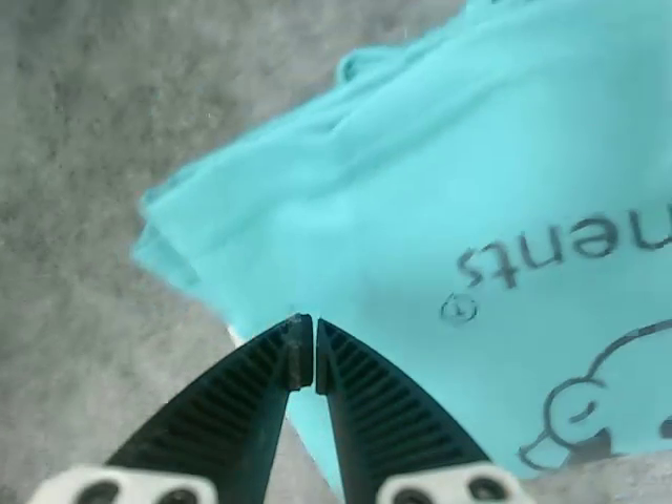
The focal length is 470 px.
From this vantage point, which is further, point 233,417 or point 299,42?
point 299,42

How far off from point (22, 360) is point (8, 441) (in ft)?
0.16

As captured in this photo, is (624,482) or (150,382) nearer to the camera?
(150,382)

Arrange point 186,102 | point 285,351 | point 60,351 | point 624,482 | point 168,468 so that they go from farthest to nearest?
point 624,482, point 60,351, point 186,102, point 285,351, point 168,468

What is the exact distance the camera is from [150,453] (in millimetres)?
81

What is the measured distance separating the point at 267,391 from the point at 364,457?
0.03m

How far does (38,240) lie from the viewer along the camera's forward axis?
0.16 metres

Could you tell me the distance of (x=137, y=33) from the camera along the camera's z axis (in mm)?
135

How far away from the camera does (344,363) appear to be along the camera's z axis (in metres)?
0.11

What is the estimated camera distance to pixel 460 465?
79 mm

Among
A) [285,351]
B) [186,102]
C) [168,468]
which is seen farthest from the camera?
[186,102]

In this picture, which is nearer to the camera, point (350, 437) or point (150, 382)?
point (350, 437)

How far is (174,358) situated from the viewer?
0.18 metres

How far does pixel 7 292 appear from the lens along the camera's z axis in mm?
172

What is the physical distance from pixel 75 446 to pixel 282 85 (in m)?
0.18

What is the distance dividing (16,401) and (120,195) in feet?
0.35

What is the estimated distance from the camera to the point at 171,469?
79 millimetres

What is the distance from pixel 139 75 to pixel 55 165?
42 mm

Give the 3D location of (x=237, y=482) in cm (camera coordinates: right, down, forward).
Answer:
(-1.8, 3.8, 7.9)

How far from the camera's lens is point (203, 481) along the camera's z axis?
2.89 inches

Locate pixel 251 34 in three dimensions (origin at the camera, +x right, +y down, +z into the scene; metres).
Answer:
(-0.027, -0.062, 0.134)

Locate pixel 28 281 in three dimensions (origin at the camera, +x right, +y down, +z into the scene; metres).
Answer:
(-0.114, 0.011, 0.170)
